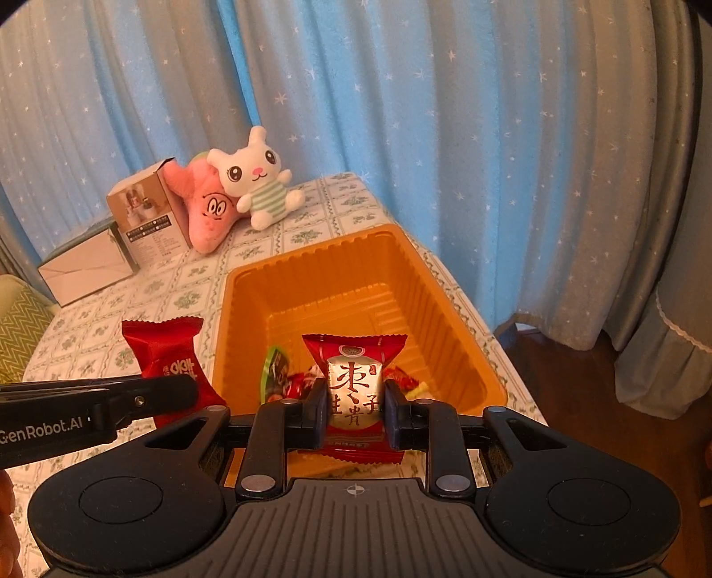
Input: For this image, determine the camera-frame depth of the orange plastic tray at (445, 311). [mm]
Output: 274mm
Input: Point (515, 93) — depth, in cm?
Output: 63.3cm
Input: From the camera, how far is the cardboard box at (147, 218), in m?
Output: 0.567m
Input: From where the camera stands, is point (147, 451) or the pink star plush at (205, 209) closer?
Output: Point (147, 451)
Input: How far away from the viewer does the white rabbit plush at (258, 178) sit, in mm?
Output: 559mm
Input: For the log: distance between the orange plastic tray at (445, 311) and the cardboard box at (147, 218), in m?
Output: 0.605m
